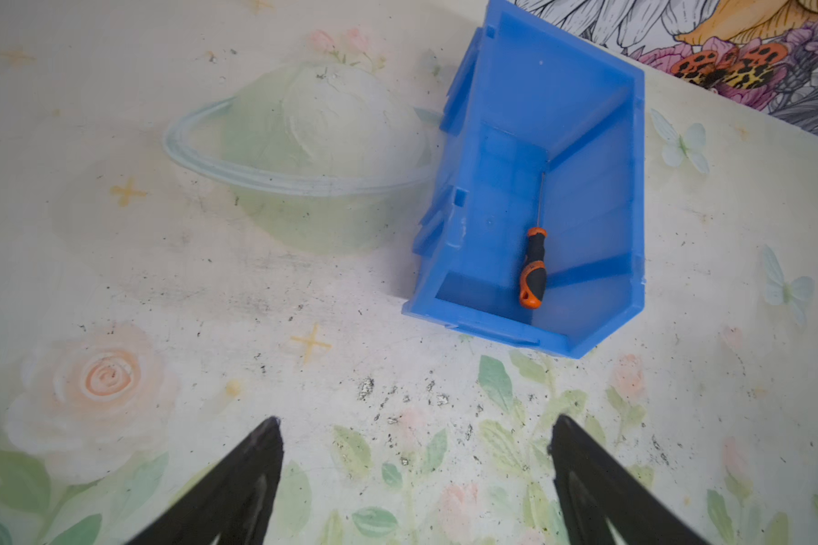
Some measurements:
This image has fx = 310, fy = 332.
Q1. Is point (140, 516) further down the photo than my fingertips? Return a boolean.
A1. true

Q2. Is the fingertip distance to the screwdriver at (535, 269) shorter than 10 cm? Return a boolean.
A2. false

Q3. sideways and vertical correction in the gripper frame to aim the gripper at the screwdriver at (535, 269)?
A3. 11.6 cm to the right, 5.2 cm down

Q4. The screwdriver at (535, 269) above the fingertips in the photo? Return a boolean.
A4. true

